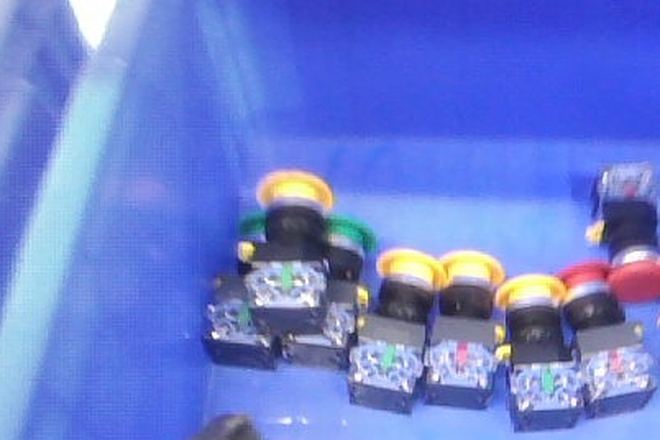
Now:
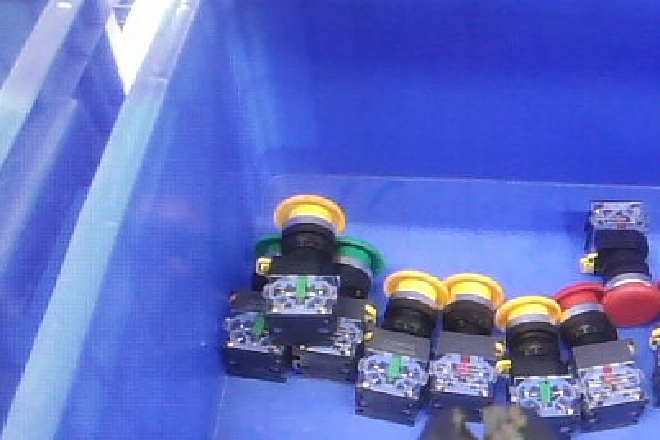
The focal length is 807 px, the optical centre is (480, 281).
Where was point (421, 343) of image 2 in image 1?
[415, 331]
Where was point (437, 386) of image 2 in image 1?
[433, 377]
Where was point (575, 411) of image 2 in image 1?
[578, 401]
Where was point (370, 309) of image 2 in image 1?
[362, 293]
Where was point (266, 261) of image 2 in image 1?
[249, 248]
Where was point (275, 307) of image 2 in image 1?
[258, 299]
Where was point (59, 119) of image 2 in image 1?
[12, 105]
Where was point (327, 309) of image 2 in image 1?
[314, 300]
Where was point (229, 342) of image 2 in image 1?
[213, 332]
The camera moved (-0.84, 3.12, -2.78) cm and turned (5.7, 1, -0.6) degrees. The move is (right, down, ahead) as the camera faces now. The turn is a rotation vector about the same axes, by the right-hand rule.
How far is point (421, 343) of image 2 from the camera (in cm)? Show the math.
Same point in image 1: (415, 331)
Lens distortion: small
Corrected for the turn = (415, 331) rotated by (-5.7, -1, 0.6) degrees = (399, 412)
Disparity in y = 412 - 343 = 69 px
Pixels from centre = 412 - 281 = 131 px
Depth = (focal length · move down - pixels from centre · move ahead) / disparity = (807 · 3.12 - 131 · (-2.78)) / 69 = (2517.84 - (-364.18)) / 69 = 2882.02 / 69 = 41.8 cm
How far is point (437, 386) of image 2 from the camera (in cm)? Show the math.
Same point in image 1: (433, 377)
Lens distortion: small
Corrected for the turn = (433, 377) rotated by (-5.7, -1, 0.6) degrees = (416, 459)
Disparity in y = 459 - 386 = 73 px
Pixels from centre = 459 - 281 = 178 px
Depth = (focal length · move down - pixels from centre · move ahead) / disparity = (807 · 3.12 - 178 · (-2.78)) / 73 = (2517.84 - (-494.84)) / 73 = 3012.68 / 73 = 41.3 cm
